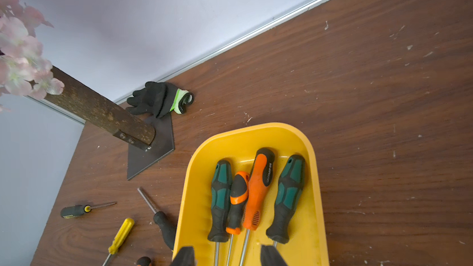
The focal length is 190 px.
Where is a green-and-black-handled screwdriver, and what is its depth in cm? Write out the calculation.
Position in the image: (292, 177)
Edges: (276, 198), (297, 203)
Apparent span = sqrt((297 - 276)^2 + (203 - 198)^2) = 22 px
True span ≈ 2.4 cm
Depth = focal length * true span / apparent span = 190 * 2.4 / 22 = 20.7 cm
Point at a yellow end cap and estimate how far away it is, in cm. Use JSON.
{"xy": [126, 227], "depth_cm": 37.2}
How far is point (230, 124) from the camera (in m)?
0.353
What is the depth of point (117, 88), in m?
0.606
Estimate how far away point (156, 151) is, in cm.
43.4
